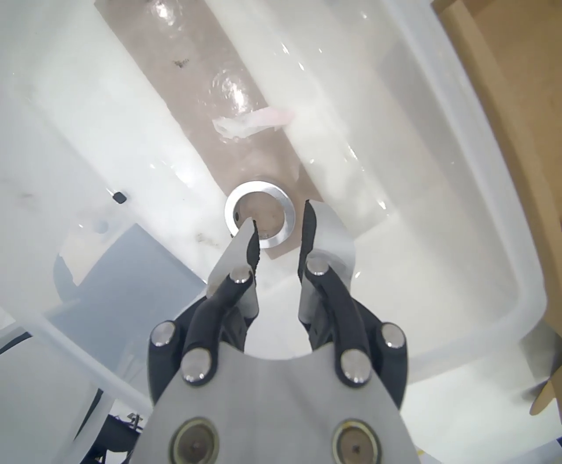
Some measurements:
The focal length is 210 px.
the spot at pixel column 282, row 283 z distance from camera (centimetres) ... 18
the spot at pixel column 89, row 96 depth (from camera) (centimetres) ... 14
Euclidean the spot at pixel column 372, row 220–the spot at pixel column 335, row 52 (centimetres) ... 11
